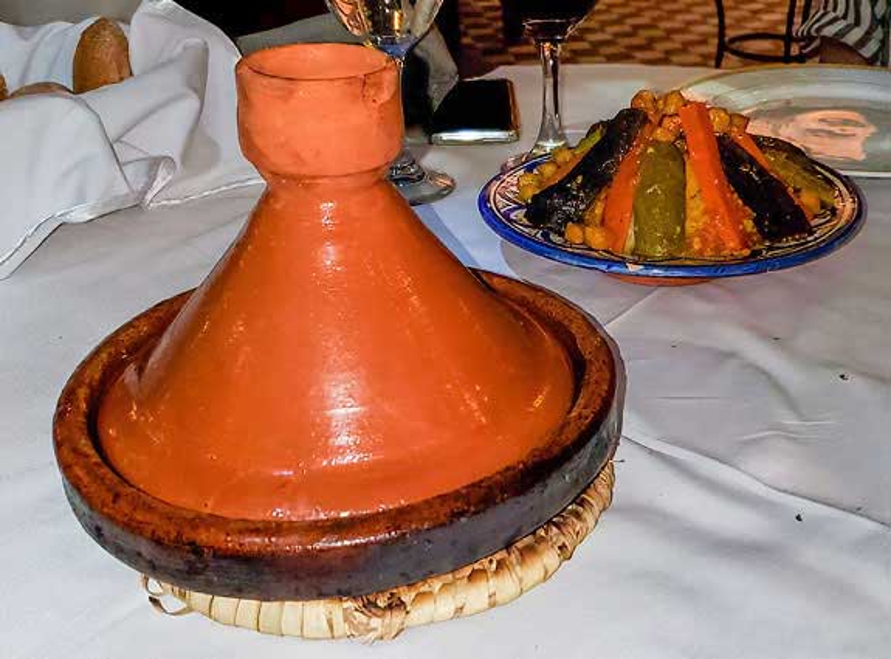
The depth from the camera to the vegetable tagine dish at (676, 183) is 114.6 cm.
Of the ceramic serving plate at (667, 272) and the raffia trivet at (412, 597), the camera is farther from the ceramic serving plate.
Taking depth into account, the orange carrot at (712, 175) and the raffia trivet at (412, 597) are 43.9 cm apart.
